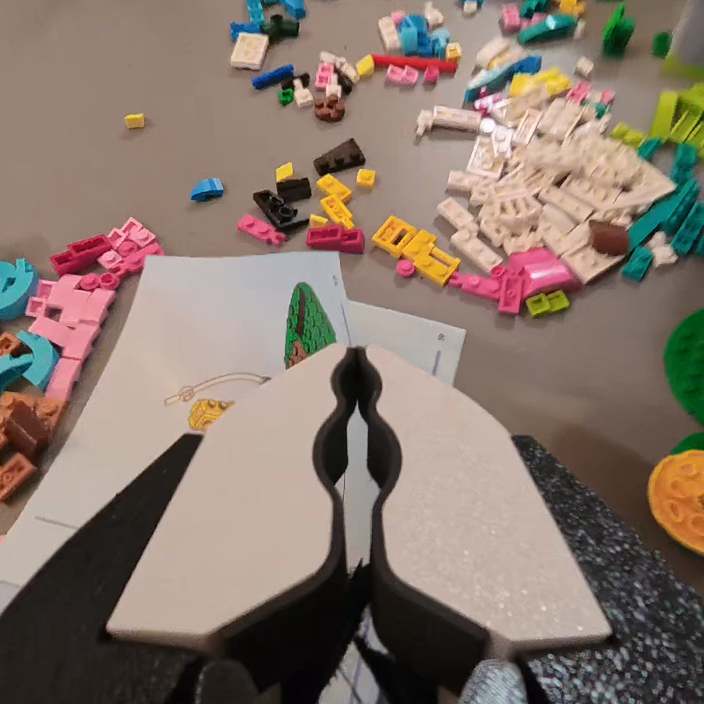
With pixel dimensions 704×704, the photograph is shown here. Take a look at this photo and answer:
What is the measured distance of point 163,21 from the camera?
1.050 feet

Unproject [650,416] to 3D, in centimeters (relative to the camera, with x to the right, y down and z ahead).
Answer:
(11.5, 2.7, 20.0)

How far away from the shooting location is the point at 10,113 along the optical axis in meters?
0.28

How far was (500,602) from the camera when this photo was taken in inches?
2.56

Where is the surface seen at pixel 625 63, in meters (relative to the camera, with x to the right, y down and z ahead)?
(0.153, -0.158, 0.306)

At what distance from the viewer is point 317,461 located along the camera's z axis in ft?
0.29

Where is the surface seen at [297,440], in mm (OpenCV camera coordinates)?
(-10, 16, 93)

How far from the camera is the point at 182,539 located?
7.3 cm

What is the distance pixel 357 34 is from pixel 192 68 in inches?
3.74

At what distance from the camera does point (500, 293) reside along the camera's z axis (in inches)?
8.71

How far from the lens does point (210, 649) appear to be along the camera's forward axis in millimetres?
60

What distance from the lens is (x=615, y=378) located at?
20.8 centimetres

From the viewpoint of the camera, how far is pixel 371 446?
0.11m

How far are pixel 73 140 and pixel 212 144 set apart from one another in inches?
2.69
